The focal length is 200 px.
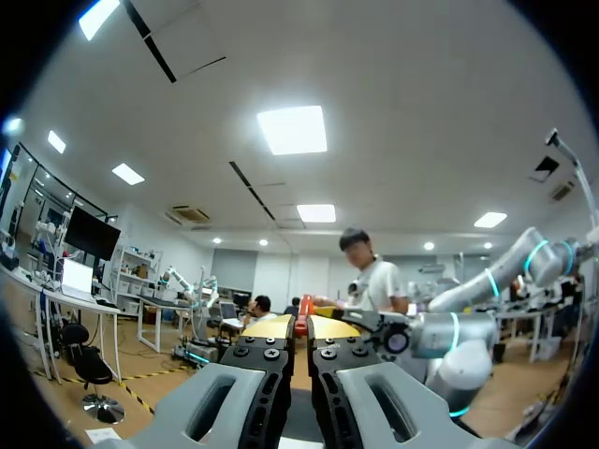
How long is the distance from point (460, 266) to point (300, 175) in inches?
198.82

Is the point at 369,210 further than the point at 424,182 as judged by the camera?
Yes

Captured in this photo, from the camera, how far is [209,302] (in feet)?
8.997

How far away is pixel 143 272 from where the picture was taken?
3.270m

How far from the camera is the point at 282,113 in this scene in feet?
4.946

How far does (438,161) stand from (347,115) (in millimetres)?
1257

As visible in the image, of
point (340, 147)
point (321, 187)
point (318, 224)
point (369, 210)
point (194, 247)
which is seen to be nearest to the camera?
point (340, 147)

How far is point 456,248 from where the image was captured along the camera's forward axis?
13.762ft

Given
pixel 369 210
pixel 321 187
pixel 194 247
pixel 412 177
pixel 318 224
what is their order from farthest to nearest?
pixel 194 247, pixel 318 224, pixel 369 210, pixel 321 187, pixel 412 177

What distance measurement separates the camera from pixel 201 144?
1.909 m

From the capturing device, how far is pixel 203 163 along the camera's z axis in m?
2.236

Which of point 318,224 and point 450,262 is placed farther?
point 450,262

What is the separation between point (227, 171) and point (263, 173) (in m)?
0.490

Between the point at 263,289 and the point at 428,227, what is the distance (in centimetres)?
425.3

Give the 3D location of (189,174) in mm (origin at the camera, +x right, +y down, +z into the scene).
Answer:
(-1660, -830, 2457)

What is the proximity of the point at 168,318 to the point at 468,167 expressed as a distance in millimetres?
6773

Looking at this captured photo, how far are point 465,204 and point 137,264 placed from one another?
22.054 feet

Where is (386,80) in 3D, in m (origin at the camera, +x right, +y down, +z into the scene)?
(0.642, -1.178, 1.117)

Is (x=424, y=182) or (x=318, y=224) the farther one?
(x=318, y=224)

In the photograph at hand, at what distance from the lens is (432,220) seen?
127.12 inches

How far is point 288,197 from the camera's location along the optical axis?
3015mm

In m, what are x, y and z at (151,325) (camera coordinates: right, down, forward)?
(-3.276, 2.032, 2.948)

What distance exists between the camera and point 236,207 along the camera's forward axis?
11.135 feet
